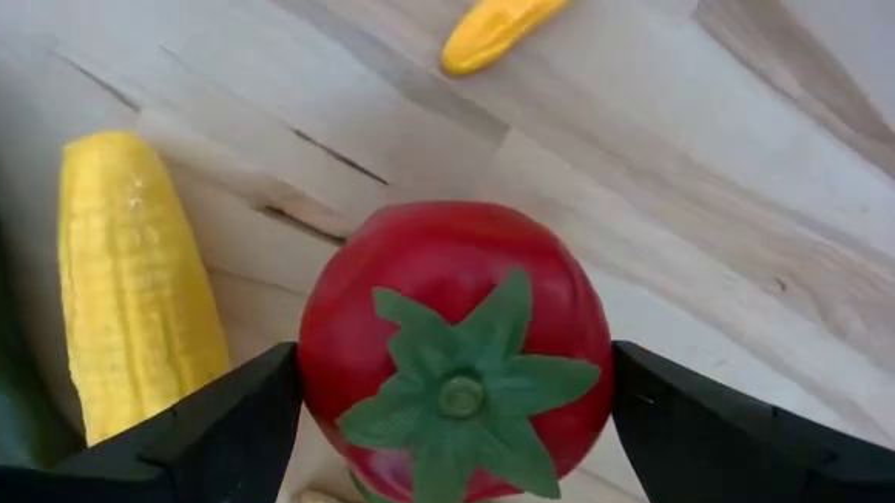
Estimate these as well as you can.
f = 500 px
Is the tomato near column 446, row 354 at a distance of less than 1 cm from the tips of the gripper fingers?
A. No
B. Yes
Answer: A.
